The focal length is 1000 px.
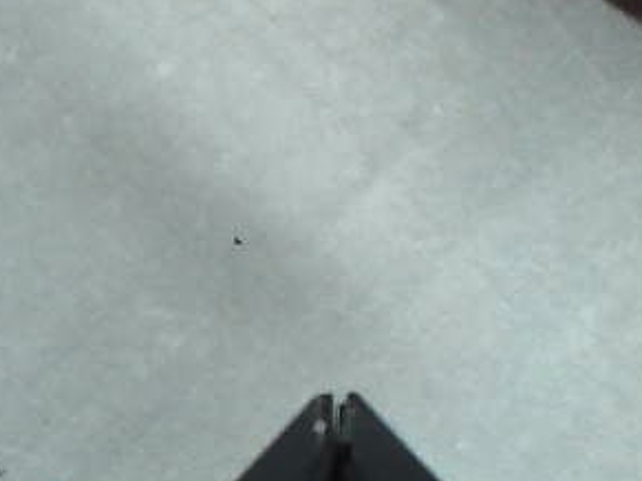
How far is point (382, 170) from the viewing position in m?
0.484

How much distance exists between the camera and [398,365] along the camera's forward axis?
1.469 feet

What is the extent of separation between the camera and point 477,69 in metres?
0.498

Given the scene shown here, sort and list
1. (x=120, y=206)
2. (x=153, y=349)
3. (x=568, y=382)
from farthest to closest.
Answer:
(x=120, y=206) → (x=153, y=349) → (x=568, y=382)

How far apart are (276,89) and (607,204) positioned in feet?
0.567

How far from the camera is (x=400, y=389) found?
0.443 meters

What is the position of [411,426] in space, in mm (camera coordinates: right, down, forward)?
(39, 81, 437)

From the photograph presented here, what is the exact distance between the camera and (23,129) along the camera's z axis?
1.702 feet

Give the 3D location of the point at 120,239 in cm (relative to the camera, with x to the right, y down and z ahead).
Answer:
(-9.8, -0.1, 48.9)

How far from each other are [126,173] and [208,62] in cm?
7.2

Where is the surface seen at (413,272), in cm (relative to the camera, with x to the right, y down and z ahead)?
(4.3, 1.5, 46.3)

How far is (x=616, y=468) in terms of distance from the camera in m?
0.420

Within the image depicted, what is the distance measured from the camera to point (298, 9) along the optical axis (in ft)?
1.720

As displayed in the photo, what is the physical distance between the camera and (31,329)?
1.565ft

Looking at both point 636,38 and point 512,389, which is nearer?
point 512,389

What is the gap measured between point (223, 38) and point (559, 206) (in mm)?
194

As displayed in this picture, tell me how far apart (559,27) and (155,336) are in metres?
0.251

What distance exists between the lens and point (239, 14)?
52.8 cm

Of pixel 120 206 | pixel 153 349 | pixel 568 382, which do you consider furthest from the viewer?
pixel 120 206

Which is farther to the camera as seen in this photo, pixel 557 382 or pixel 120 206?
pixel 120 206

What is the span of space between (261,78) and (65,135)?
0.343ft

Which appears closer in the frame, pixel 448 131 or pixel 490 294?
pixel 490 294

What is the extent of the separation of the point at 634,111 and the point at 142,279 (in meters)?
0.249
